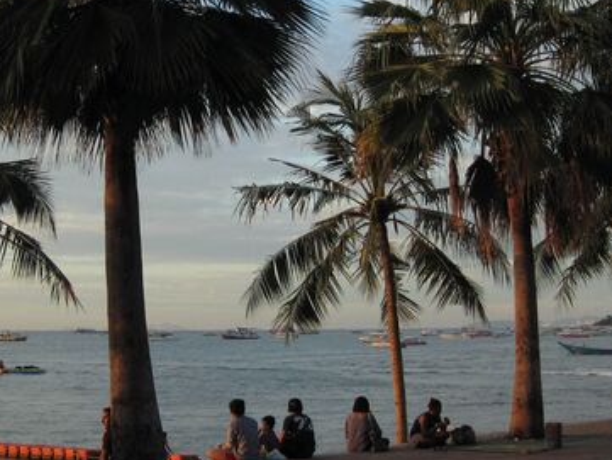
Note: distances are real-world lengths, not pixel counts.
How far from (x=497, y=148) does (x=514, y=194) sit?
2.76ft

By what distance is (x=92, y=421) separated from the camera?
52274 millimetres

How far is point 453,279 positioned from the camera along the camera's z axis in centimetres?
2252

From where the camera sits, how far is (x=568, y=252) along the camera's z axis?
24752 mm

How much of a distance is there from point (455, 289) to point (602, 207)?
14.4 ft

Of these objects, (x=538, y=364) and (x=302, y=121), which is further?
(x=302, y=121)

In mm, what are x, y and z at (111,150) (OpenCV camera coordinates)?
(-2398, -980, 13191)

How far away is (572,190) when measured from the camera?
18.5m

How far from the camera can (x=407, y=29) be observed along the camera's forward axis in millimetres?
18793

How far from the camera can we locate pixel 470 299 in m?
22.4

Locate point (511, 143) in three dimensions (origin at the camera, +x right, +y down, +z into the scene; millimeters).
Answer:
(3243, -1372, 17370)

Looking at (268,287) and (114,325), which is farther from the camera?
(268,287)

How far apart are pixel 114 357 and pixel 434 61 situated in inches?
312

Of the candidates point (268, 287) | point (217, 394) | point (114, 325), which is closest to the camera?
point (114, 325)

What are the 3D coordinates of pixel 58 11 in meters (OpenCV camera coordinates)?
(-2.85, -2.52, 12.31)

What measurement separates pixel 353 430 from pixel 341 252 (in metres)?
4.28

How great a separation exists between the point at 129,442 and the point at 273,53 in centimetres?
494

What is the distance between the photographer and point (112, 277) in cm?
1289

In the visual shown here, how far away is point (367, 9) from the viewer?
19.1 m

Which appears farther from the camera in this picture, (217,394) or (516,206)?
(217,394)

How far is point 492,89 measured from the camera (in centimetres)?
1641

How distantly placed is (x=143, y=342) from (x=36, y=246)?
4832 millimetres

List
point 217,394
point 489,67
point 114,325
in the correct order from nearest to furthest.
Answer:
1. point 114,325
2. point 489,67
3. point 217,394
